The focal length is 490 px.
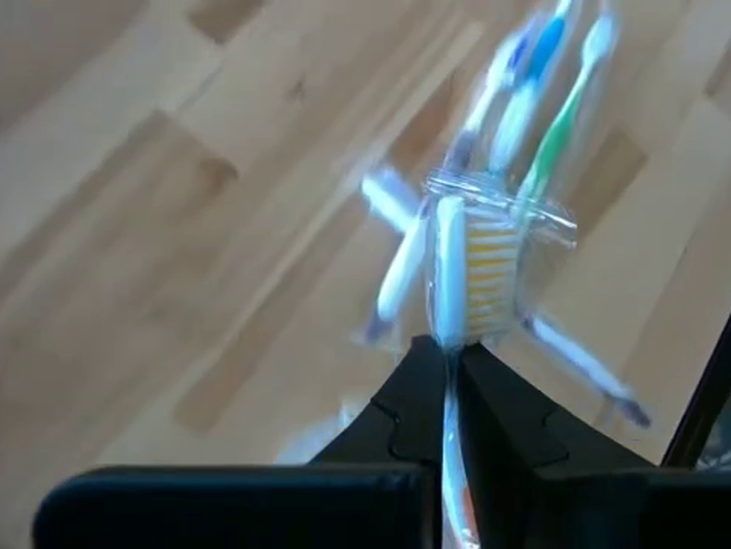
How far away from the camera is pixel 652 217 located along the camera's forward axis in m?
0.293

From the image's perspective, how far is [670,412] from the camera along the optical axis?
282 mm

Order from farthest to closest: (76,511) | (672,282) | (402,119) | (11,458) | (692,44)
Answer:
(692,44)
(672,282)
(402,119)
(11,458)
(76,511)

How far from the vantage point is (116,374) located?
7.99 inches

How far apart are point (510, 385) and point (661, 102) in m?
0.311

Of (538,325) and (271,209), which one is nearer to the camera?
(271,209)

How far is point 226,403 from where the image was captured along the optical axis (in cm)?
21.3

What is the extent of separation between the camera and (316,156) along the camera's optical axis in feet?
0.773

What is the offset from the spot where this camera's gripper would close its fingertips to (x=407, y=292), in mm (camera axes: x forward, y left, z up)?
(133, -4, 11)

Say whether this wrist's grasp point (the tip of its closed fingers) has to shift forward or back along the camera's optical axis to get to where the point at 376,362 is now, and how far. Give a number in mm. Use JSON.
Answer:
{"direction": "forward", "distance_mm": 126}

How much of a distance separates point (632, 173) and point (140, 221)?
0.273 m

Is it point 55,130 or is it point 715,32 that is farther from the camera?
point 715,32

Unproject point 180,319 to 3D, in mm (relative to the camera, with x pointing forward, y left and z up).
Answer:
(212, 77, -19)

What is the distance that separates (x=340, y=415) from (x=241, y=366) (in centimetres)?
5.0

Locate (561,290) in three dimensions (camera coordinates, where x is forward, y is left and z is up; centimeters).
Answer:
(26.8, -10.9, -0.9)

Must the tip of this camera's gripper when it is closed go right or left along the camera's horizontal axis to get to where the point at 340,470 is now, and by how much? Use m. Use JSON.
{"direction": "left", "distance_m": 0.019}

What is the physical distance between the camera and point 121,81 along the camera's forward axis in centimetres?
21.5

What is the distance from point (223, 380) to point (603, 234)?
222 millimetres

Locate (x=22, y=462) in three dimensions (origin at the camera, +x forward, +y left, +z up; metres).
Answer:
(0.191, 0.128, -0.070)

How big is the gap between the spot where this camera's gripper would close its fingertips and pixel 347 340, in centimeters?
12.6

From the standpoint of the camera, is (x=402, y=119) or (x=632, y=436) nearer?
(x=402, y=119)

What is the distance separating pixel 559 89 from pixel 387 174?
0.124 meters

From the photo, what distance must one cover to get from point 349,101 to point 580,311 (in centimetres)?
16.9

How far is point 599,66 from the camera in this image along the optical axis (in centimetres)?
29.2

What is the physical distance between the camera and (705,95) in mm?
319

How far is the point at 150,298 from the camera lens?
209 millimetres

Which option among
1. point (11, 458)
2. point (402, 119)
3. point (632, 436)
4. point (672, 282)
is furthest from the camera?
point (672, 282)
